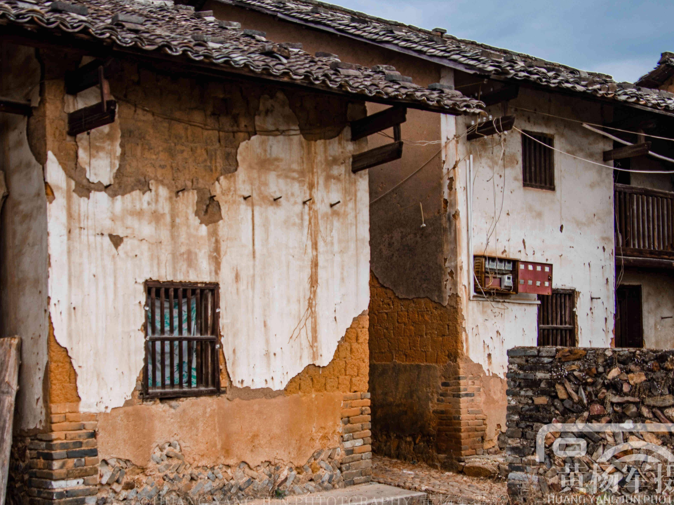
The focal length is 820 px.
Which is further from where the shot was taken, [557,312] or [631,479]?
[557,312]

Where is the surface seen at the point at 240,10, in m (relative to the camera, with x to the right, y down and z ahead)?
(-1.39, -3.50, 11.84)

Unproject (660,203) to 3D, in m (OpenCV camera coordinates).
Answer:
(5.07, -0.77, 12.97)

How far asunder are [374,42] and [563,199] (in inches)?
137

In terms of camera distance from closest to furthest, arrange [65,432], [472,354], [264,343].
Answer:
1. [65,432]
2. [264,343]
3. [472,354]

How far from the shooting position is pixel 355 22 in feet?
39.6

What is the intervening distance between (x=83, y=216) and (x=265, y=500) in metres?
3.15

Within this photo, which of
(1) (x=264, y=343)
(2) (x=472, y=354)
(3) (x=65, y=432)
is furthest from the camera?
(2) (x=472, y=354)

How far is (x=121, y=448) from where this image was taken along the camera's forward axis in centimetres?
705

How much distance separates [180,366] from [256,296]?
1051mm

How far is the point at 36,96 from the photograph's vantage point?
23.1 ft

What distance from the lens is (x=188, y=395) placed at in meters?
7.55

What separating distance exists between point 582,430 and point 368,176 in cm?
436

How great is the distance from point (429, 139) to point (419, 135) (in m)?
0.23

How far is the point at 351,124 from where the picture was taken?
354 inches

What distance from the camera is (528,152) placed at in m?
11.5

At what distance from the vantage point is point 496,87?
10.9m

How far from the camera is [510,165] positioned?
36.9 feet

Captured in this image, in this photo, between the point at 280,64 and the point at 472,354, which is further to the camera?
the point at 472,354

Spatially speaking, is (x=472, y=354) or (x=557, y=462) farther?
(x=472, y=354)

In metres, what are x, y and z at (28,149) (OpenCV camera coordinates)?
(-2.68, -0.90, 7.08)

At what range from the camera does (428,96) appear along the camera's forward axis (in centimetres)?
823

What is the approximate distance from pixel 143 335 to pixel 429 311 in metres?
4.57
